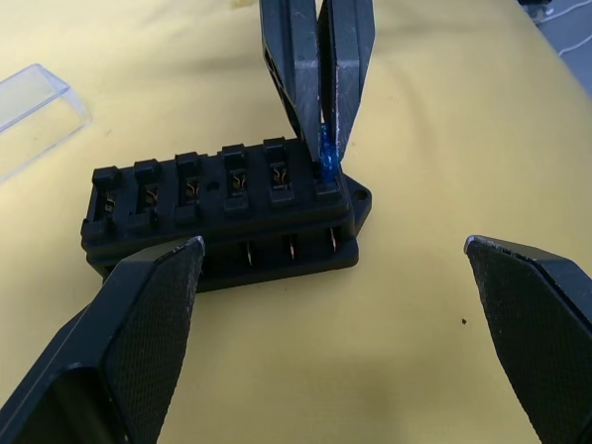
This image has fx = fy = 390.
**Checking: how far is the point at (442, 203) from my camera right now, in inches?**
The estimated depth of the point at (442, 203) from the camera is 5.9 in.

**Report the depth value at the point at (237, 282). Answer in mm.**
The estimated depth of the point at (237, 282) from the camera is 138 mm.

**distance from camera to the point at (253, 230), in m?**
The point at (253, 230) sits 0.126 m from the camera.

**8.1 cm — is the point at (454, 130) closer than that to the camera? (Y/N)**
N

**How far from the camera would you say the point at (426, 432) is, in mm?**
The depth of the point at (426, 432) is 106 mm.

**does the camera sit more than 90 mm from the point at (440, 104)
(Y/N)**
Y

